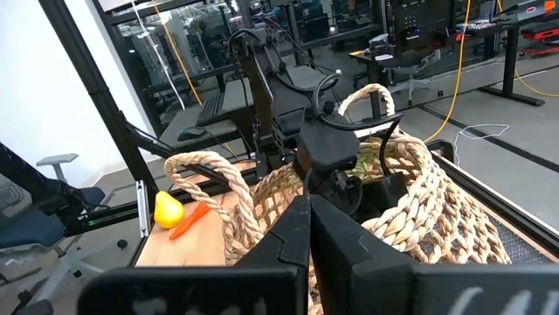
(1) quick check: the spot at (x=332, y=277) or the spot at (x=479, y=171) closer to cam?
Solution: spot at (x=332, y=277)
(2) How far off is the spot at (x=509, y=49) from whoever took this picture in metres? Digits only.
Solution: 2.59
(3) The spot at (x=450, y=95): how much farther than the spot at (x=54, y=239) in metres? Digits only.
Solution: 1.50
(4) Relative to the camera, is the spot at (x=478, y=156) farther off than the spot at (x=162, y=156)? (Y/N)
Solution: Y
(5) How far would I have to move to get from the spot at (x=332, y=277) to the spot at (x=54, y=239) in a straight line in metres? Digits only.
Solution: 2.06
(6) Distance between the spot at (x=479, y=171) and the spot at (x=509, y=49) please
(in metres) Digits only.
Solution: 1.47
